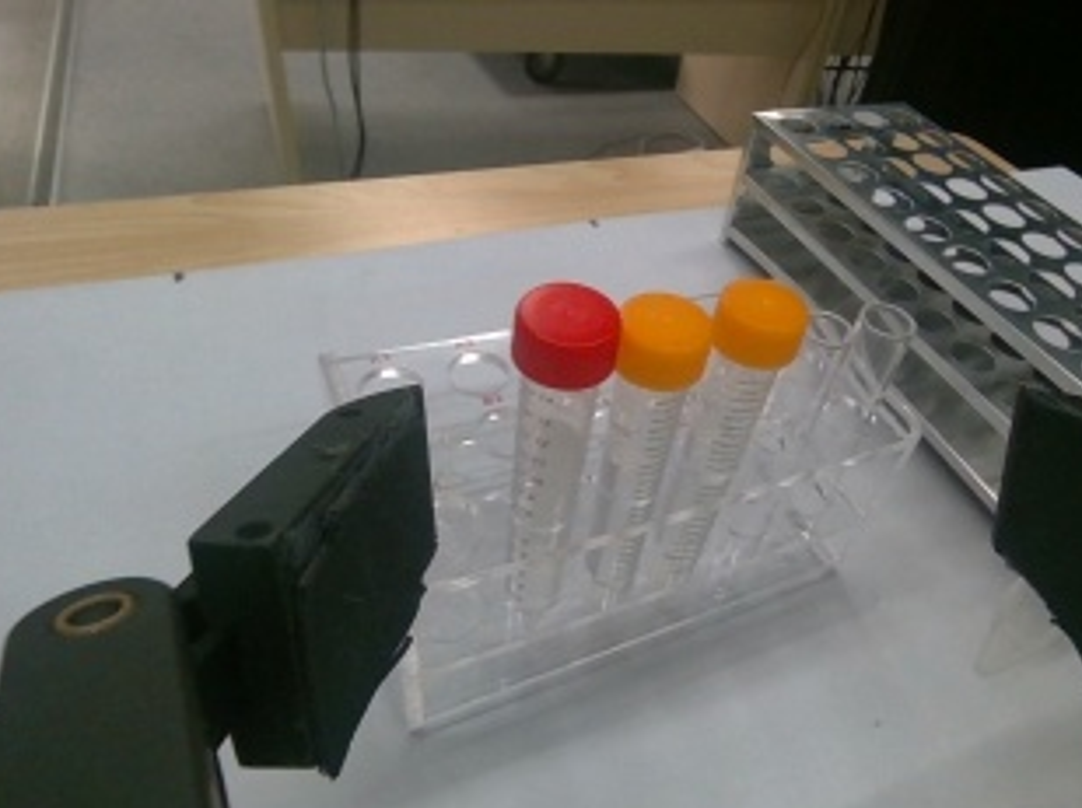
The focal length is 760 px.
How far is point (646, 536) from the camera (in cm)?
20.5
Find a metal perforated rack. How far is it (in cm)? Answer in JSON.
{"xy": [877, 215], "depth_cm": 31.3}
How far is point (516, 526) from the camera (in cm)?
17.8
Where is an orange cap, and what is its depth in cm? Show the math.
Location: (667, 323)
Opposite edges: (663, 295), (663, 390)
Size in the image = 390 − 295 = 95 px
Actual size ≈ 2.1 cm
Depth = focal length × actual size ÷ size in the image = 760 × 2.1 ÷ 95 = 16.8 cm
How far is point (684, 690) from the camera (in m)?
0.23
